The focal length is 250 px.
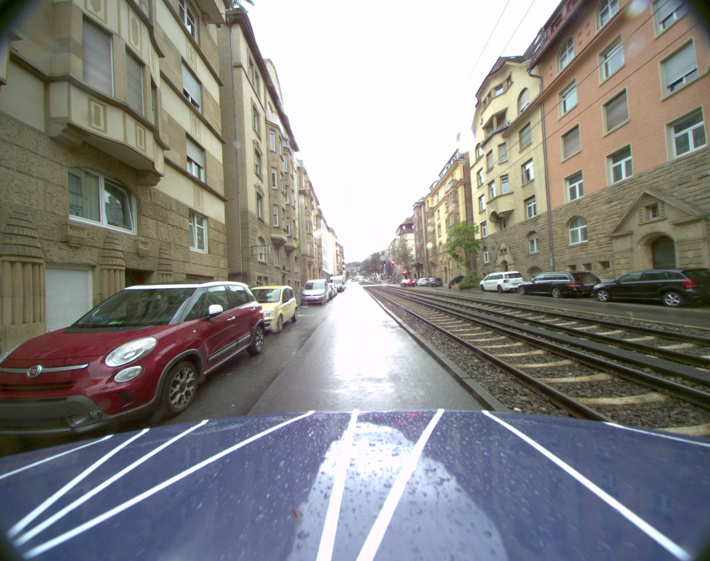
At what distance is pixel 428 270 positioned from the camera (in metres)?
56.3

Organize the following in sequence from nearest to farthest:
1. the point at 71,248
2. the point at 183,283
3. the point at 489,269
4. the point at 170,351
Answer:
the point at 170,351, the point at 71,248, the point at 183,283, the point at 489,269

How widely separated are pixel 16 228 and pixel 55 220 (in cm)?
79

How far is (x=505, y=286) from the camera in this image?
19190mm

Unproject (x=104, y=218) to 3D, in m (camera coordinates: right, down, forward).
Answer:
(-7.37, -1.80, 7.48)

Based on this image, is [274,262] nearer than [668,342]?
No

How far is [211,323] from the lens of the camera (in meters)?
3.75

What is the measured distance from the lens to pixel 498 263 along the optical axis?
2816 cm

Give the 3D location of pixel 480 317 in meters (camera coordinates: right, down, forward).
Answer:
(4.77, 1.41, 9.50)

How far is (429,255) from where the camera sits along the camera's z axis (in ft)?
170

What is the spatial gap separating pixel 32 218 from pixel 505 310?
15.3m

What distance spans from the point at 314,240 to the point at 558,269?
98.9 feet

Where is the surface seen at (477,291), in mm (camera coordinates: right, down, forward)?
(11603, 1078, 23771)

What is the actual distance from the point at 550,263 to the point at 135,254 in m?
26.5

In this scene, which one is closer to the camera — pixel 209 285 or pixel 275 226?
pixel 209 285

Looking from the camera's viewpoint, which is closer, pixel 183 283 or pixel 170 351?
pixel 170 351

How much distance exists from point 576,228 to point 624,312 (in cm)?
1200

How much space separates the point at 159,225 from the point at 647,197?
76.6ft

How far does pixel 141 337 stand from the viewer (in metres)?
3.14

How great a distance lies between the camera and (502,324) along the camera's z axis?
8.11 m

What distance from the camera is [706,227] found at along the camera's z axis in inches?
450

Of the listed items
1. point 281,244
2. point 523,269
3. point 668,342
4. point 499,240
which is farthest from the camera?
point 499,240

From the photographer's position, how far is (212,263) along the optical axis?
12.1 meters
